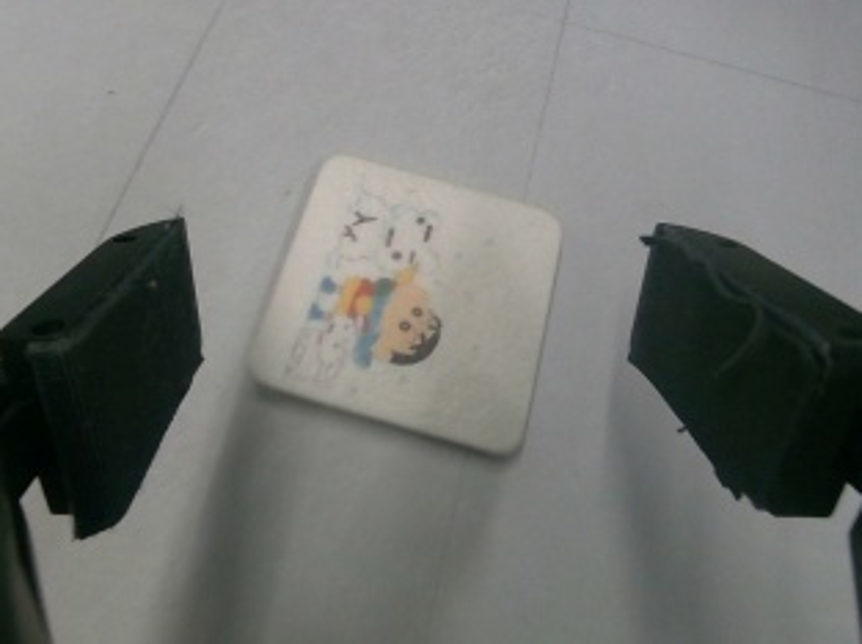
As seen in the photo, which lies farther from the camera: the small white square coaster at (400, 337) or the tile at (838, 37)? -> The tile is deeper.
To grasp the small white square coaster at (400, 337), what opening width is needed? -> The small white square coaster at (400, 337): about 5.7 cm.
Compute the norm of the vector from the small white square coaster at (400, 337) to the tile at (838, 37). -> Around 16.1 cm, point to point.
